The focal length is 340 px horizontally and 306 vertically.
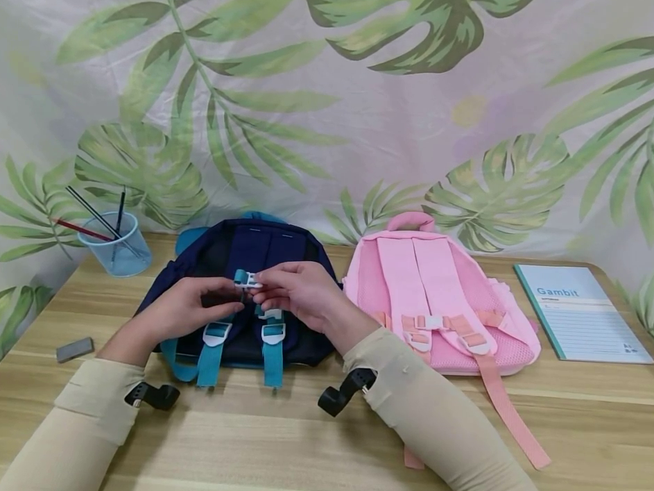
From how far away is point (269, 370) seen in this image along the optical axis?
446 mm

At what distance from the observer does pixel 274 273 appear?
0.423 m

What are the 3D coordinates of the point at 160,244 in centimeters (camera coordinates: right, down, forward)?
(-32.6, -0.2, 65.6)

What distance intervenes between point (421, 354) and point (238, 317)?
26.8 centimetres

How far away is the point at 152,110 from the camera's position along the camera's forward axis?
1.492 feet

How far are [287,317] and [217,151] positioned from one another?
307mm

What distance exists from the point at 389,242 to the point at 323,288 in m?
0.268

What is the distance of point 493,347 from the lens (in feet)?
1.566

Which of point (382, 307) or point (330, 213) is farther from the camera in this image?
point (330, 213)

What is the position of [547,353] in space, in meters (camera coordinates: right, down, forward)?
(0.349, 0.190, 0.537)

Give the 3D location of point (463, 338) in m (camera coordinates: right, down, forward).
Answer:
(0.196, 0.149, 0.487)

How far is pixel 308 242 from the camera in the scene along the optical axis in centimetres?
63.1

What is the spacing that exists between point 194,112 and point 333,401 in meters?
0.459

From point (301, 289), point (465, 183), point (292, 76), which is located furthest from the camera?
point (465, 183)

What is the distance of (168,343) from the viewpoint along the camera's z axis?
0.459m

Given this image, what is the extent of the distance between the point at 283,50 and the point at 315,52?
0.135 feet

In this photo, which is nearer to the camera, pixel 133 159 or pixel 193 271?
pixel 133 159

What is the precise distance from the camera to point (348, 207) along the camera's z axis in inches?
25.95

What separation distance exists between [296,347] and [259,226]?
27.6cm

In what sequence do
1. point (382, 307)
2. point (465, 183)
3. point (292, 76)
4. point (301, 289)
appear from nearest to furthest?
point (301, 289) → point (292, 76) → point (382, 307) → point (465, 183)

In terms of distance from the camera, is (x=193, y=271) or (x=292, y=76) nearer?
(x=292, y=76)

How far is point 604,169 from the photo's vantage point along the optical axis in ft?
1.764

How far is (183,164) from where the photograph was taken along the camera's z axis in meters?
0.537
